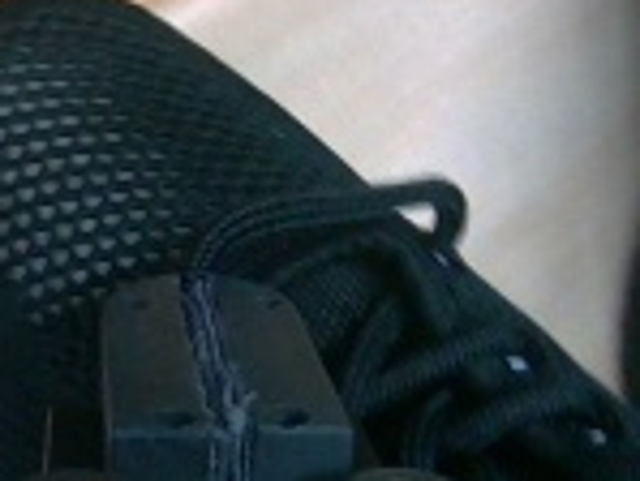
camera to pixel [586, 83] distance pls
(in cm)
about 27 cm
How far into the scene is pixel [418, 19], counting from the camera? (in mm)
about 262 mm
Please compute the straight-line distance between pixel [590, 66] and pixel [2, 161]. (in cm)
about 17 cm
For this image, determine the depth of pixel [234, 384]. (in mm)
about 90 mm
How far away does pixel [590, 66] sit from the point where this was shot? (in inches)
about 11 in
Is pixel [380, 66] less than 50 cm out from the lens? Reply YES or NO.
YES
